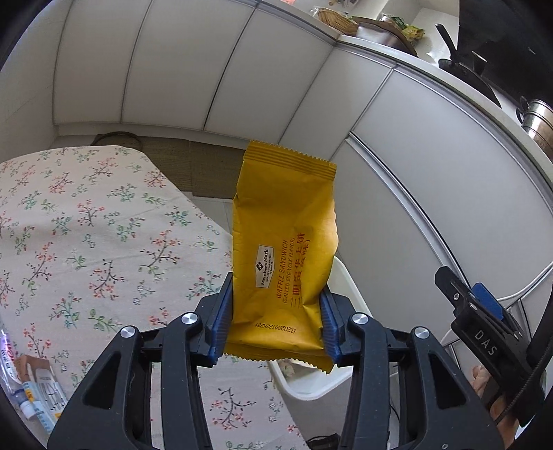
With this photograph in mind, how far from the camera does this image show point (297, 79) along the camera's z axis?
0.800 metres

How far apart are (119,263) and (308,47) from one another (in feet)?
3.278

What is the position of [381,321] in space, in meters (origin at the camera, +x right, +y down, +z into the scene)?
(0.317, 0.288, 0.540)

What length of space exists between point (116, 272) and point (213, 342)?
9.17 inches

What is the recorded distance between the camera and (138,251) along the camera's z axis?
0.805 feet

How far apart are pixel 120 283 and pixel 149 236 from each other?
0.083 metres

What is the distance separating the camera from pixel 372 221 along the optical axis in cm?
59.8

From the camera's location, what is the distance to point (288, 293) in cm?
9.8

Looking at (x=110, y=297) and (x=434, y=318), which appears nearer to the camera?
(x=110, y=297)

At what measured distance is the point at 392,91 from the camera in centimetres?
50.2

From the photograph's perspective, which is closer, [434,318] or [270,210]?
[270,210]

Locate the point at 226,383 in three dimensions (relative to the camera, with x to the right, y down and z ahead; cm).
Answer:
(-5.6, 17.9, 19.0)

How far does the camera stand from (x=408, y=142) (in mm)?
482

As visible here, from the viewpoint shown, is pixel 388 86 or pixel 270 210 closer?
pixel 270 210

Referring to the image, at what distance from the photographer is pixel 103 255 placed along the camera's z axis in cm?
21.2

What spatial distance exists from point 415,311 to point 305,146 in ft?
2.513

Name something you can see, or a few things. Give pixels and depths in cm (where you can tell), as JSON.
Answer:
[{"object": "yellow snack wrapper", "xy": [283, 249], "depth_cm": 10.0}, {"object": "floral tablecloth", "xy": [86, 225]}]

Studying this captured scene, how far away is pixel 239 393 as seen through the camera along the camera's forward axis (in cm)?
18.5
